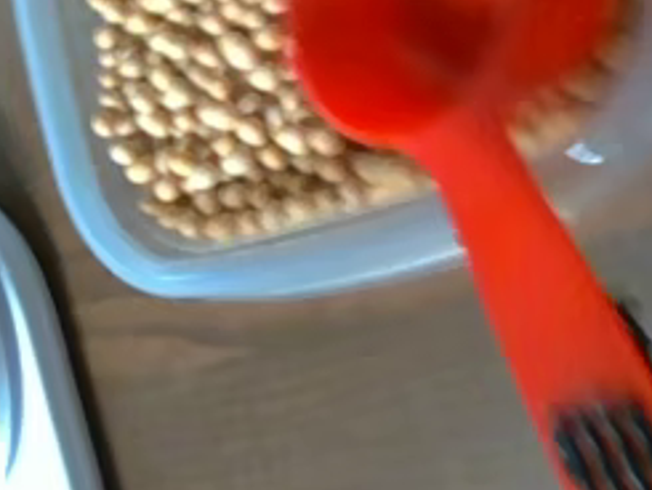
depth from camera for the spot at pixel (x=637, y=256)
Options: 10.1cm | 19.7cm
19.7cm
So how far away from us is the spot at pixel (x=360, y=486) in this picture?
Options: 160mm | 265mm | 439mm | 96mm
265mm
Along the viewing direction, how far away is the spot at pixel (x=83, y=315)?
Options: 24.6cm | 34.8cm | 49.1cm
34.8cm
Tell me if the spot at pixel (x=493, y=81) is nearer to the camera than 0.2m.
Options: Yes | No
Yes
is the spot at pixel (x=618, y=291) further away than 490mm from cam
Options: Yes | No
No
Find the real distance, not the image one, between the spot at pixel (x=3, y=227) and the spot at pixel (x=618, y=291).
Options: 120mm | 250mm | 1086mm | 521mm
250mm
